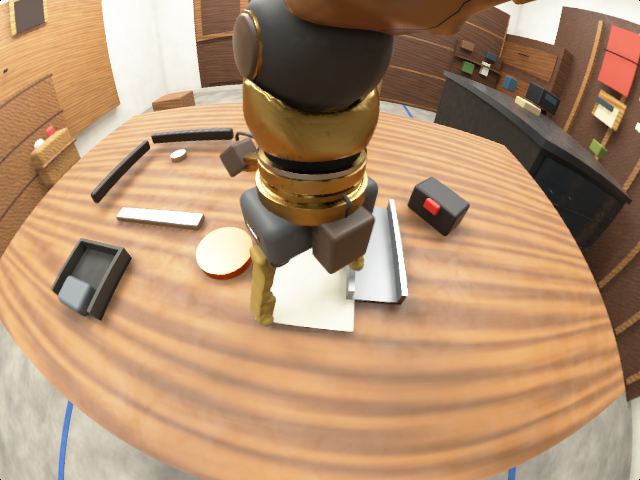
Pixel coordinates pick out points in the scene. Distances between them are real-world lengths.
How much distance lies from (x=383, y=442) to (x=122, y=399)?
0.293 meters

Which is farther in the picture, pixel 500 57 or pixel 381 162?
pixel 500 57

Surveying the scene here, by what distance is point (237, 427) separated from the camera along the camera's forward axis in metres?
0.178

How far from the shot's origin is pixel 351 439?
0.178 metres

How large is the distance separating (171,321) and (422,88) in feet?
13.730

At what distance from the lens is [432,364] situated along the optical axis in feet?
0.755

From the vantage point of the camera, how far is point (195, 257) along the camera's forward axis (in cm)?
30.8

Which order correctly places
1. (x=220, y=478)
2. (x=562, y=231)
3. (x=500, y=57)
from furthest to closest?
(x=500, y=57) → (x=562, y=231) → (x=220, y=478)

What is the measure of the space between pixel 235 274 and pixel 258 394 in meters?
0.149

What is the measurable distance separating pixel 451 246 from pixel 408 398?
244 mm

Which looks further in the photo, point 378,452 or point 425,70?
point 425,70

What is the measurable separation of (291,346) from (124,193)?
0.476 metres

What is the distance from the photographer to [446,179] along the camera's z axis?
1.572 feet

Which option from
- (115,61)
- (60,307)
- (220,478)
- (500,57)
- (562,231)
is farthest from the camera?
(500,57)

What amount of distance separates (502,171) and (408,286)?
0.571 metres

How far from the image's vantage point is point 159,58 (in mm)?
2941

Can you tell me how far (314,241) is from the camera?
0.477 feet

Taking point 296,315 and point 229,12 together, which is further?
point 229,12

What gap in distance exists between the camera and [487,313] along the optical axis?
0.271 metres

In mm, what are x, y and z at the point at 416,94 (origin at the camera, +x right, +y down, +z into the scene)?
(1549, -2335, 3160)

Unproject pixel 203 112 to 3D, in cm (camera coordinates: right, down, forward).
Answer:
(-40.6, -44.4, 68.9)

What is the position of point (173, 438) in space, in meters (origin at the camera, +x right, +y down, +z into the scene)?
(-0.152, 0.206, 0.155)

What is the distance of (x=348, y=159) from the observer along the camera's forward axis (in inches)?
4.48
